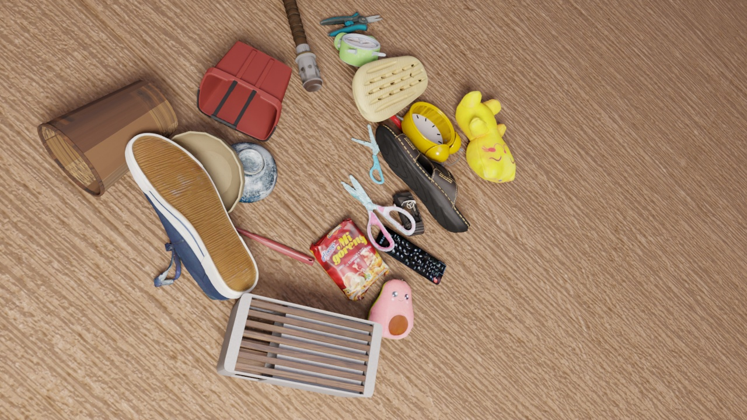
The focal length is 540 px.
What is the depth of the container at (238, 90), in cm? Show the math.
Edge pixels: (204, 73), (281, 110)
True size across the view ≈ 15.0 cm
Size in the image = √((281 − 204)² + (110 − 73)²) = 85 px
Distance from the camera = focal length × true size / size in the image = 540 × 15.0 / 85 = 95.3 cm
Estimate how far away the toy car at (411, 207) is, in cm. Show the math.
Edge pixels: (400, 191), (417, 235)
True size across the view ≈ 9.2 cm
Size in the image = √((417 − 400)² + (235 − 191)²) = 47 px
Distance from the camera = focal length × true size / size in the image = 540 × 9.2 / 47 = 105.7 cm
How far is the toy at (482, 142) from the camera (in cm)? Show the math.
Edge pixels: (473, 90), (496, 183)
True size across the view ≈ 20.2 cm
Size in the image = √((496 − 473)² + (183 − 90)²) = 96 px
Distance from the camera = focal length × true size / size in the image = 540 × 20.2 / 96 = 113.6 cm
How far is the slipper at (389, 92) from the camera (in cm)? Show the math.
Edge pixels: (352, 84), (427, 84)
True size across the view ≈ 15.4 cm
Size in the image = 427 − 352 = 75 px
Distance from the camera = focal length × true size / size in the image = 540 × 15.4 / 75 = 110.9 cm
